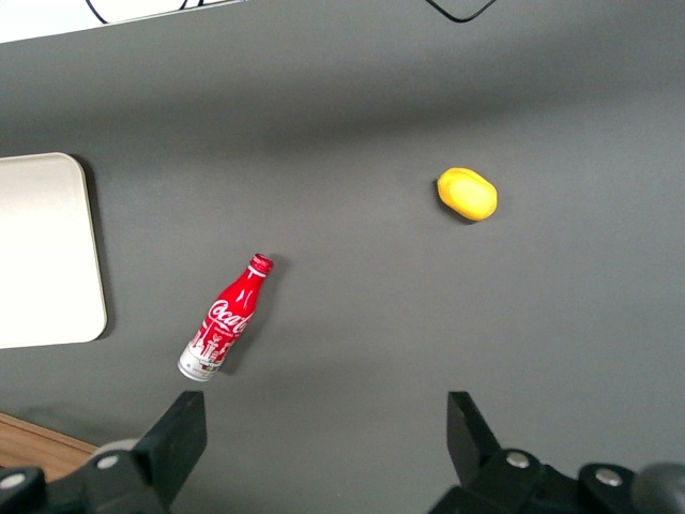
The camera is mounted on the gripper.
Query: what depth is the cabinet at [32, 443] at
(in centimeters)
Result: around 58.3cm
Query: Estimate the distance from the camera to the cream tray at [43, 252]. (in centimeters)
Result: around 58.6cm
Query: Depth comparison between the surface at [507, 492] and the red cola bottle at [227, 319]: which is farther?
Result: the red cola bottle at [227, 319]
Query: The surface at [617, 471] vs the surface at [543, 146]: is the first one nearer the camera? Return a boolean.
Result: true
